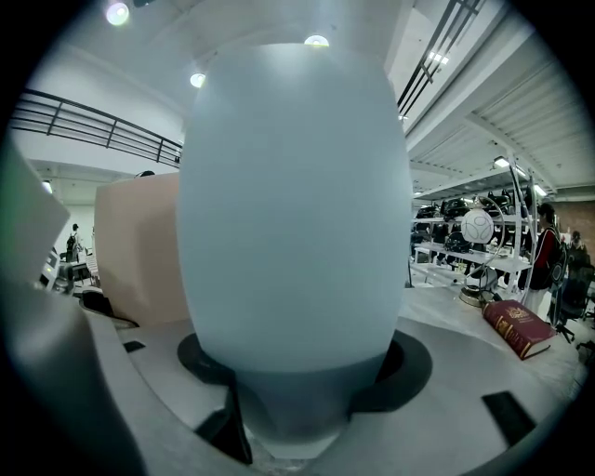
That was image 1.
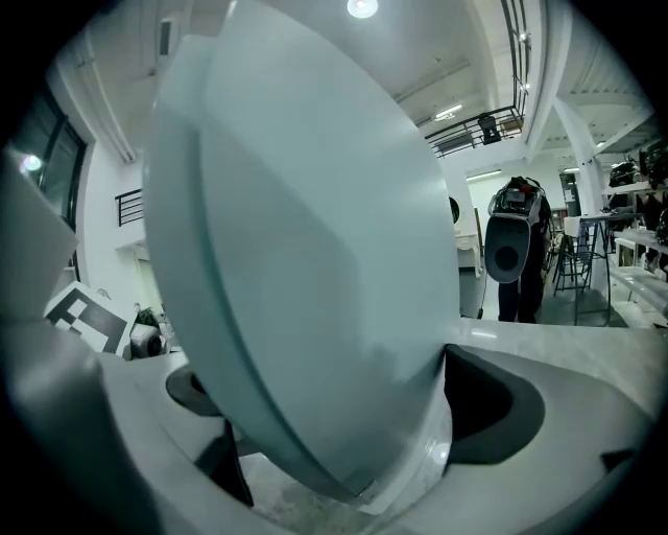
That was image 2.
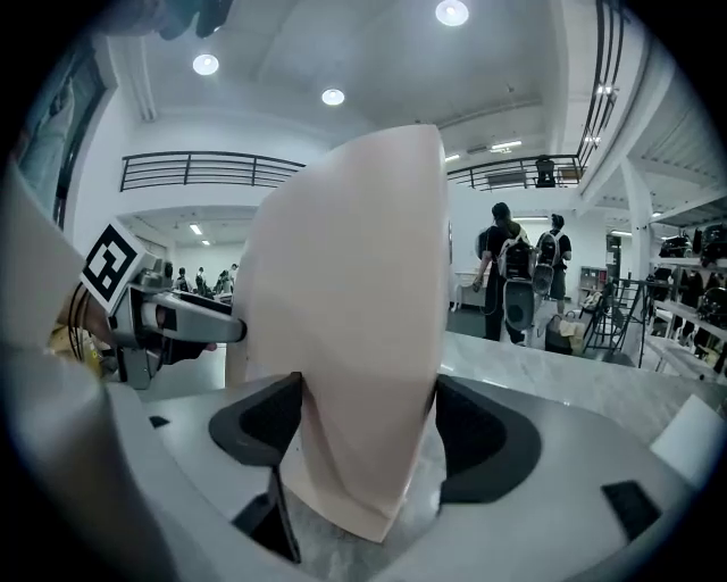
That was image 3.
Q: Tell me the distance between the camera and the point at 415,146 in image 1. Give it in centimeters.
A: Around 167 cm.
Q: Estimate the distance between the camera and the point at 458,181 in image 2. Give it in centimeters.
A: Around 235 cm.
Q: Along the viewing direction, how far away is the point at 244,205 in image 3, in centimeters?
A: Around 296 cm.
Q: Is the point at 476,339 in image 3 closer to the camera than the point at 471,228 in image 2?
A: Yes.
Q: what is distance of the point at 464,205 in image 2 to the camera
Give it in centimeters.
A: Around 237 cm.
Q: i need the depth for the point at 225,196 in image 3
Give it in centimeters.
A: Around 266 cm.
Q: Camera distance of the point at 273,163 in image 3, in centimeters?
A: Around 329 cm.
